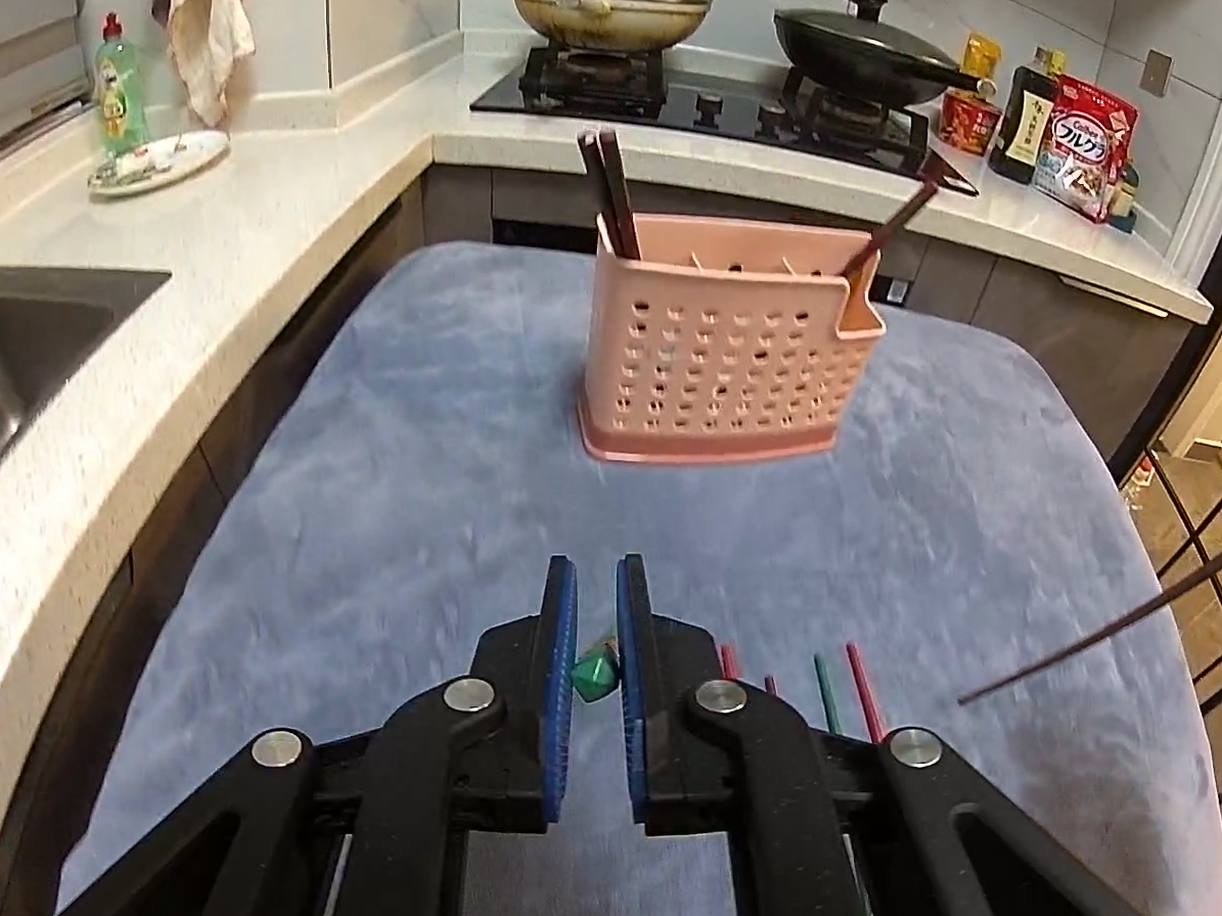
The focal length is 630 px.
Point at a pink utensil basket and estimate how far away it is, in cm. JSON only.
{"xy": [726, 348], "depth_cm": 35.7}
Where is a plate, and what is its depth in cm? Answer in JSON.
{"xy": [159, 163], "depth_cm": 63.0}
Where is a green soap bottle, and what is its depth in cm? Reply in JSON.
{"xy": [119, 84], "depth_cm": 62.7}
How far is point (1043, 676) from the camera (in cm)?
30.2
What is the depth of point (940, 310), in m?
0.834
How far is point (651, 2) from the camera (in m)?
0.767
